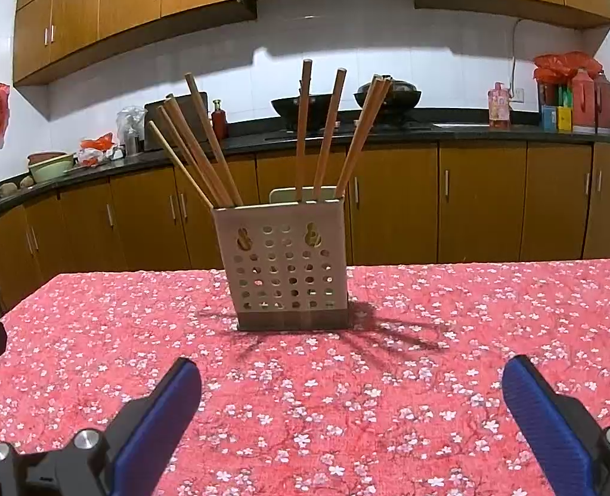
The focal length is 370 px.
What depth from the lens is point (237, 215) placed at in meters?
0.353

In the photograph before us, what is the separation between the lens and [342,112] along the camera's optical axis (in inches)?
74.78

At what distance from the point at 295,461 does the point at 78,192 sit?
185.6cm

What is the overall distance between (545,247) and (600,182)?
44.5 cm

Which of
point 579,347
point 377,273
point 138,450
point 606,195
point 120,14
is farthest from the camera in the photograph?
point 120,14

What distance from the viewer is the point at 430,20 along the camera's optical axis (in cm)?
167.6

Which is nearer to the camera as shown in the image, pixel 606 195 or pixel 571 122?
pixel 606 195

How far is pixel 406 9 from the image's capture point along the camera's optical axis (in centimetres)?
167.2

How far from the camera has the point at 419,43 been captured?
1730 mm

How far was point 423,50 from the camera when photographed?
174.2 cm

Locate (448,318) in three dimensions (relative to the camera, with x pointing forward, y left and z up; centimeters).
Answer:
(38.3, -16.0, -7.9)

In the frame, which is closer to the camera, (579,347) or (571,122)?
(579,347)

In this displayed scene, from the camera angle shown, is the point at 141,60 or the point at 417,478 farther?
the point at 141,60

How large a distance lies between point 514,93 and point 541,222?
0.857 metres

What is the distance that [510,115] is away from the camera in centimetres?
177.2

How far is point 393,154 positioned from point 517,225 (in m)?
0.663

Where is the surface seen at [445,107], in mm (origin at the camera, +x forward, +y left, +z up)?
(1831, -761, 796)

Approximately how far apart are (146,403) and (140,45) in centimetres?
237.1

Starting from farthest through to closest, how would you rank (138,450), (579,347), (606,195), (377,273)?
1. (606,195)
2. (377,273)
3. (579,347)
4. (138,450)

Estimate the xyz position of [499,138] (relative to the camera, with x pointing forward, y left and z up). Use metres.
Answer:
(1.342, -0.807, 0.475)

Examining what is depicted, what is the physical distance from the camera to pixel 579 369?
0.256 meters

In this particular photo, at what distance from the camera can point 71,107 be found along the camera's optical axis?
6.663 ft

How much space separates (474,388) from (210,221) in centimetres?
145.7
